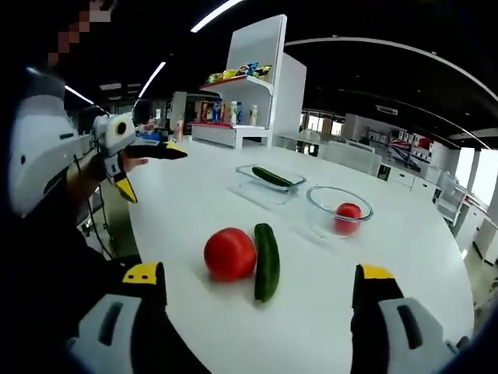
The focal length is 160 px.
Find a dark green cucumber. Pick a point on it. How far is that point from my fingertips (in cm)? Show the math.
Where the fingertips would meet: pixel (273, 254), depth ~ 12.8 cm
Dark green cucumber: pixel (267, 175), depth ~ 53.3 cm
Ahead = object depth - fingertip depth = 53.3 - 12.8 = 40.5 cm
Right of the fingertips ~ 1.3 cm
Down from the fingertips ~ -9.3 cm
Distance = sqrt(ahead**2 + right**2 + down**2) = sqrt(40.5**2 + 1.3**2 + (-9.3)**2) = 41.6 cm
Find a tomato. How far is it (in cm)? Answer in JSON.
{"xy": [229, 249], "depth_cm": 19.6}
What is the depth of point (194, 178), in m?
0.558
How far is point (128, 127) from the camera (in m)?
0.224
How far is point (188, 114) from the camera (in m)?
6.327
